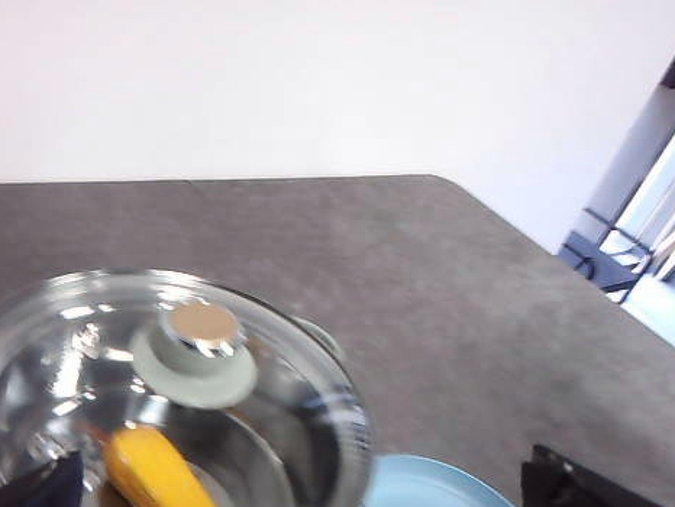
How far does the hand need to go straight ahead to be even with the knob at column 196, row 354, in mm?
around 205 millimeters
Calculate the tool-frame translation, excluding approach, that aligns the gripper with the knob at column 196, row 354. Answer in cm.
left 5.8 centimeters / down 5.7 centimeters
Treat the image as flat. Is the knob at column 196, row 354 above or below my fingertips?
above
